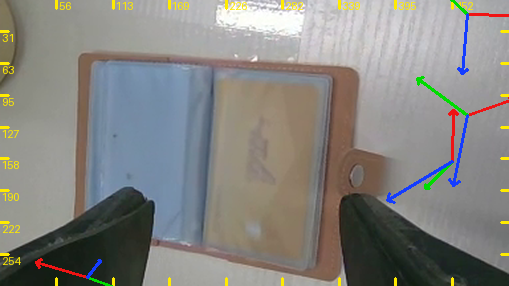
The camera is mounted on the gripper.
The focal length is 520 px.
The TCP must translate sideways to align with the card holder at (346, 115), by 4 cm right.
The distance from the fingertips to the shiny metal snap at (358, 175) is 11 cm.
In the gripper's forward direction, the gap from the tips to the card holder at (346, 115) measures 9 cm.
